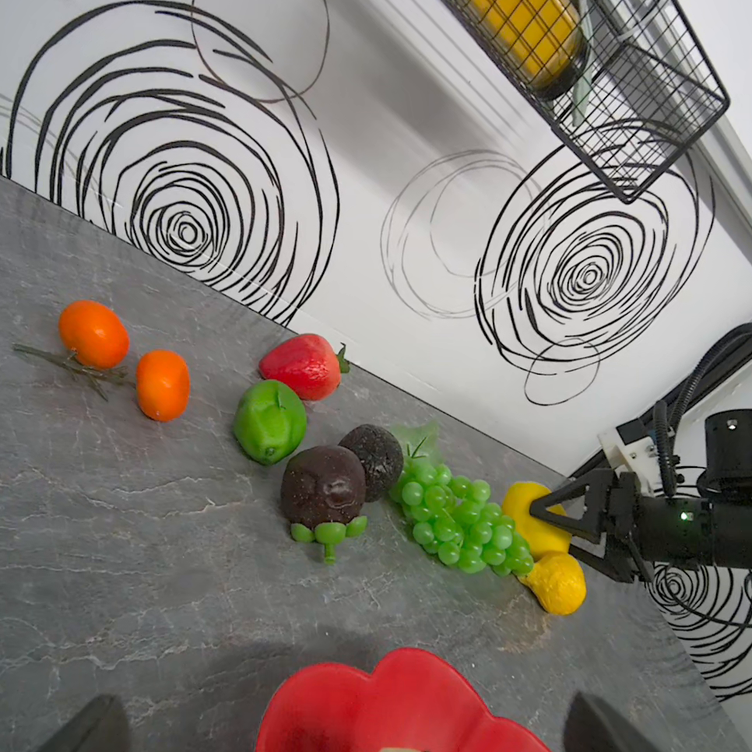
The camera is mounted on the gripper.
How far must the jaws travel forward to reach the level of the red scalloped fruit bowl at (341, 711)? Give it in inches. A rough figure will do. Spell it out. Four inches.
